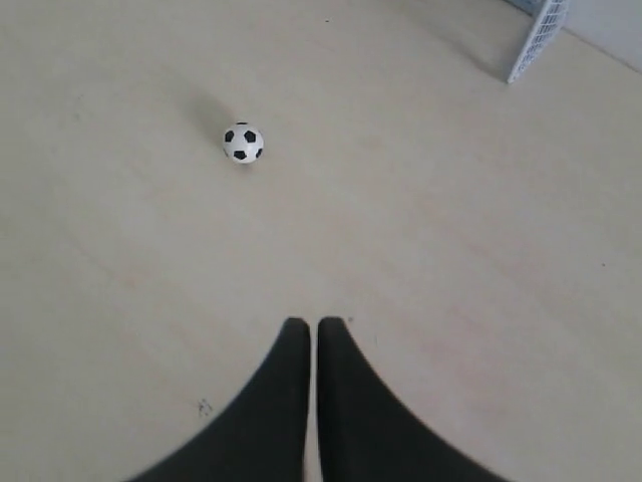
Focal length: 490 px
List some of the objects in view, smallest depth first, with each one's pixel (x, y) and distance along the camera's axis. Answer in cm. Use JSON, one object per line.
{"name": "black and white ball", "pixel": [243, 142], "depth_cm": 41.3}
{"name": "white plastic basket", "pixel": [549, 15], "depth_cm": 41.6}

